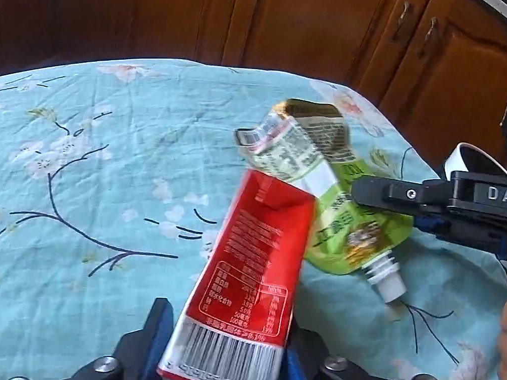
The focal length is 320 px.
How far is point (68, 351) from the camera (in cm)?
12.2
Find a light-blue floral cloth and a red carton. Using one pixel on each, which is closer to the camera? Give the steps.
Light-blue floral cloth: at (2, 226), depth ≈ 15.3 cm
Red carton: at (225, 351), depth ≈ 9.1 cm
Comparison: 9.1 < 15.3
Closer to the camera: red carton
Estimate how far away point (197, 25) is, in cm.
77.1
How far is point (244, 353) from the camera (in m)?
0.091
